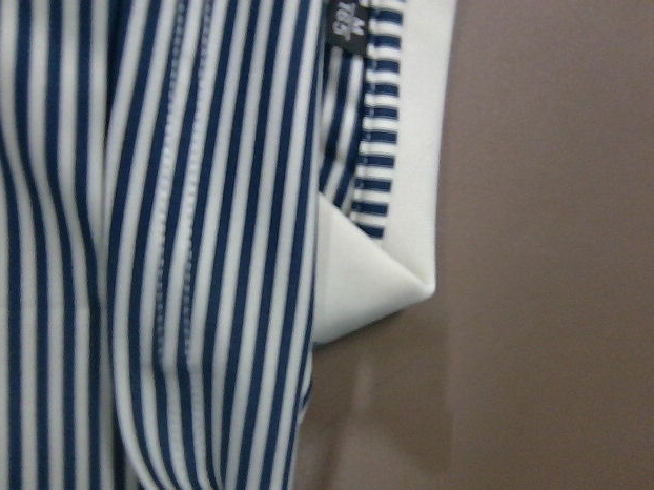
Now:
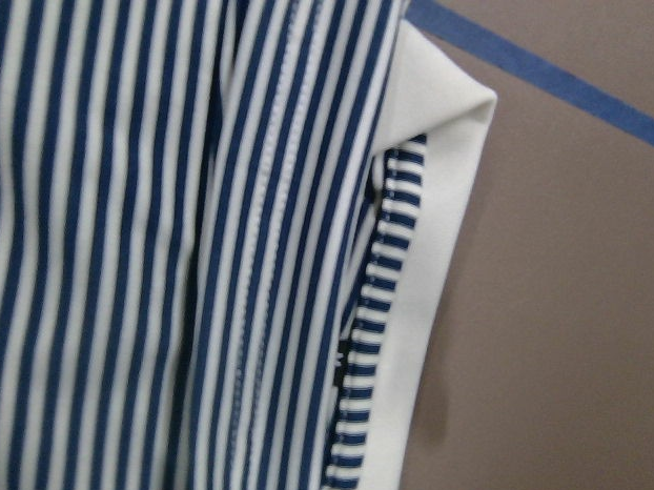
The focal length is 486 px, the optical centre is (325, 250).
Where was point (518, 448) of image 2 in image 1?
[561, 167]
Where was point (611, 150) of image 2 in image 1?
out of view
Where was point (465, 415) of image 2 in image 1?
[502, 125]
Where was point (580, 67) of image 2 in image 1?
out of view
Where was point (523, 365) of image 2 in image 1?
[557, 75]
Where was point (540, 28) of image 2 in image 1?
out of view
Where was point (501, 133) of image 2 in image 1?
out of view
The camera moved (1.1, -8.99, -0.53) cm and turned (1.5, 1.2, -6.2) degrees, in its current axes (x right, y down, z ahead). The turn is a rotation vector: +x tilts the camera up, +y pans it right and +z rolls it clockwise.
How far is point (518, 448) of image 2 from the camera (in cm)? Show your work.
Same point in image 1: (561, 167)
Lens distortion: small
Without the rotation = (561, 167) rotated by (-1.5, -1.2, 6.2) degrees = (555, 206)
Disparity in y = 206 - 448 = -242 px
Pixels from centre = 206 - 250 = -44 px
Depth = (focal length × move down - pixels from centre × move ahead) / disparity = (486 × (-8.99) - (-44) × (-0.53)) / (-242) = (-4369.14 - 23.32) / (-242) = -4392.46 / (-242) = 18.2 cm
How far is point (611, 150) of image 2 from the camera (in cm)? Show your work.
Same point in image 1: out of view, so can't triangulate
Estimated depth ≈ 18.3 cm
